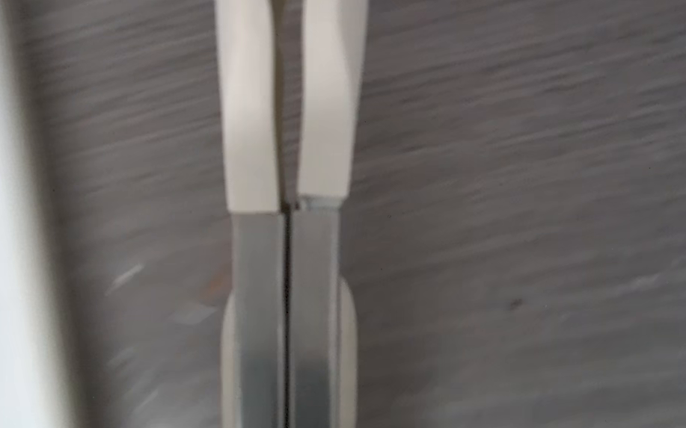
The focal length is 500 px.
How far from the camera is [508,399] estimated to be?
11.8 cm

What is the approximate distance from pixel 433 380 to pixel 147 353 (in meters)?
0.067

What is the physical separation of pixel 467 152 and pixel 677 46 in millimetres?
47

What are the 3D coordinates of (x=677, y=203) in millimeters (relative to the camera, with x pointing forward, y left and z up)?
(116, -70, 2)

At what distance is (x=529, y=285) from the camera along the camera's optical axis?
0.382ft

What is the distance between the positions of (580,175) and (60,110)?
0.116 m

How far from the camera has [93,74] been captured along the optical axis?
0.358ft

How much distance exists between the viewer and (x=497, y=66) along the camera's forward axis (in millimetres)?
114

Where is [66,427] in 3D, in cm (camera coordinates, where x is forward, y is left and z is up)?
(11.1, 6.6, -4.8)

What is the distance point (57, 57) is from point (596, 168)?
12.1 cm

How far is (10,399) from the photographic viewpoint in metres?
0.109

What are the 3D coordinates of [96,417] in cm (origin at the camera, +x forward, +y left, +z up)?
(11.3, 6.0, -4.6)

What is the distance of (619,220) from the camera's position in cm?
11.6

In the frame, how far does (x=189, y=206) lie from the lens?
4.41 inches

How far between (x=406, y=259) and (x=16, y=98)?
94 mm

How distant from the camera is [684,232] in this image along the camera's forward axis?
0.384 ft

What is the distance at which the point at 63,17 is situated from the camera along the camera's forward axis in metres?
0.108

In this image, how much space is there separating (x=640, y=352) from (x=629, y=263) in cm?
1.9
